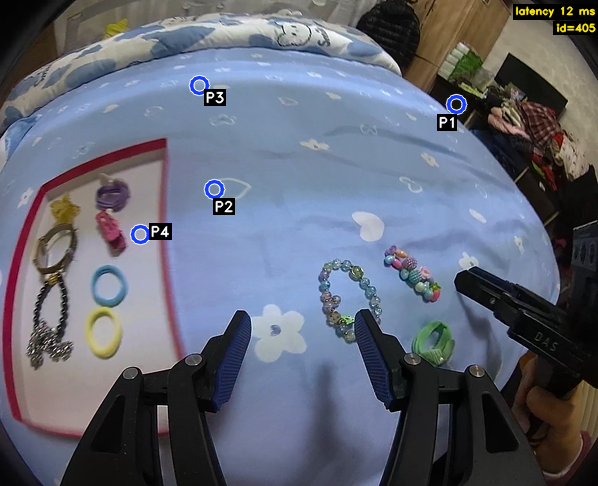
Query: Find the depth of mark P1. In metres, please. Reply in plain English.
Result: Close to 1.277 metres.
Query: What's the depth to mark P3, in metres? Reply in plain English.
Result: Around 0.349 metres.
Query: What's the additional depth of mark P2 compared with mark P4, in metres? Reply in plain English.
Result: 0.046 metres, approximately.
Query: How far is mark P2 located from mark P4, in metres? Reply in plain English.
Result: Close to 0.089 metres.
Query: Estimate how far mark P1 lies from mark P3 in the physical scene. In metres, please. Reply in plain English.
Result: It comes to 1.990 metres.
